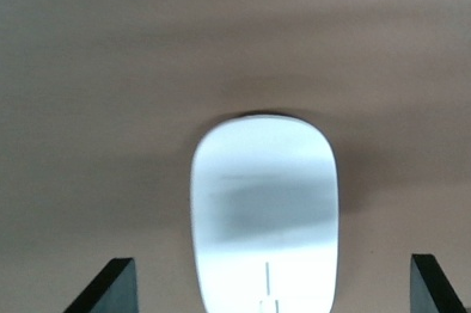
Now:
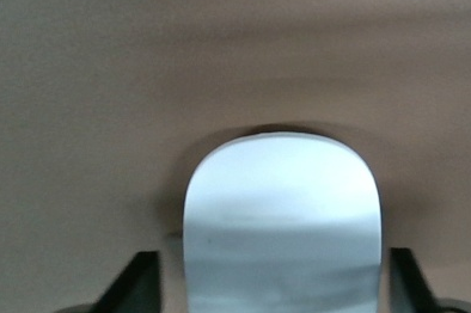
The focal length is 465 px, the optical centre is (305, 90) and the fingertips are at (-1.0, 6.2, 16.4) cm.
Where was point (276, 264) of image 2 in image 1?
[260, 212]
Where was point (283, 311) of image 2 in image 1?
[265, 249]
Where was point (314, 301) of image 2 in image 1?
[288, 242]
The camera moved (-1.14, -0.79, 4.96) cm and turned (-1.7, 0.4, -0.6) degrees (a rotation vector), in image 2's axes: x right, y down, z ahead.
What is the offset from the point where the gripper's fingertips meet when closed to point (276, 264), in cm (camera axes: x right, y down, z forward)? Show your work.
In image 1: (260, 212)
Lens distortion: small
Corrected for the turn = (260, 212) rotated by (1.7, -0.4, 0.6) degrees = (256, 197)
Shift in y = 197 - 264 = -67 px
Pixels from centre = 197 - 90 = 107 px
Depth = (focal length · move down - pixels from centre · move ahead) / shift = (465 · (-0.79) - 107 · 4.96) / (-67) = (-367.35 - 530.72) / (-67) = -898.07 / (-67) = 13.4 cm
Right of the camera = (x - centre x) · depth / focal length = (276 - 305) · 13.4 / 465 = -0.8 cm
Down from the camera = (y - centre y) · depth / focal length = (264 - 90) · 13.4 / 465 = 5.0 cm
Offset = (right, down, depth) - fingertips = (-0.8, 5.0, 13.4) - (-1.0, 6.2, 16.4) = (0.2, -1.2, -3.0) cm
Between the fingers? maybe
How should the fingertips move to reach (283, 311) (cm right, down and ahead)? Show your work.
In image 1: (265, 249)
Lens distortion: small
Corrected for the turn = (265, 249) rotated by (1.7, -0.4, 0.6) degrees = (261, 233)
Shift in y = 233 - 311 = -78 px
Pixels from centre = 233 - 90 = 143 px
Depth = (focal length · move down - pixels from centre · move ahead) / shift = (465 · (-0.79) - 143 · 4.96) / (-78) = (-367.35 - 709.28) / (-78) = -1076.63 / (-78) = 13.8 cm
Right of the camera = (x - centre x) · depth / focal length = (283 - 305) · 13.8 / 465 = -0.7 cm
Down from the camera = (y - centre y) · depth / focal length = (311 - 90) · 13.8 / 465 = 6.6 cm
Offset = (right, down, depth) - fingertips = (-0.7, 6.6, 13.8) - (-1.0, 6.2, 16.4) = (0.3, 0.4, -2.6) cm
Between the fingers? maybe
